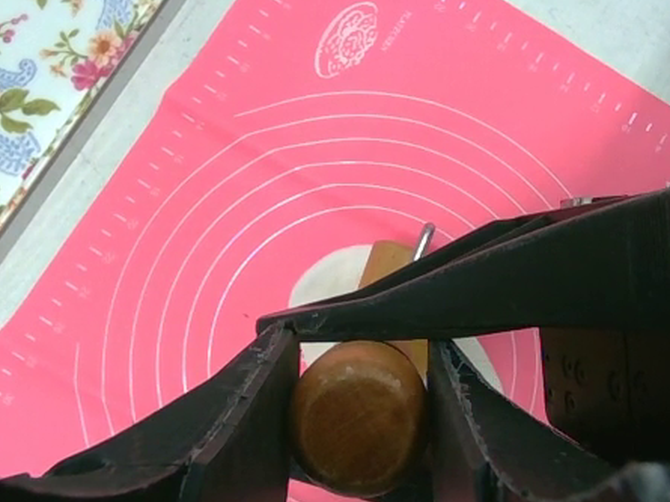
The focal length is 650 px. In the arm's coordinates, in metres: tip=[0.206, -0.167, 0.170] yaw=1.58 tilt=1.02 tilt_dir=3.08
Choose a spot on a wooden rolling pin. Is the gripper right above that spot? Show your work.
Wooden rolling pin: at (359, 400)
Spot straight below the gripper: (362, 345)
Offset right in the image ≈ -0.003 m
Offset up in the image ≈ -0.010 m
Image right, in the arm's axes = (cos(yaw), sin(yaw)) = (cos(1.58), sin(1.58)) = (-0.009, 1.000)
Image up, in the arm's axes = (-sin(yaw), cos(yaw)) = (-1.000, -0.009)
Move = offset right × image right + offset up × image up = -0.003 × (-0.009, 1.000) + (-0.010) × (-1.000, -0.009) = (0.010, -0.003) m
Target = tip + move = (0.206, -0.167) + (0.010, -0.003) = (0.216, -0.170) m
Distance to move = √(0.010² + (-0.003)²) = 0.010 m
Lined up (within 0.02 m)? 0.010 < 0.02, so yes
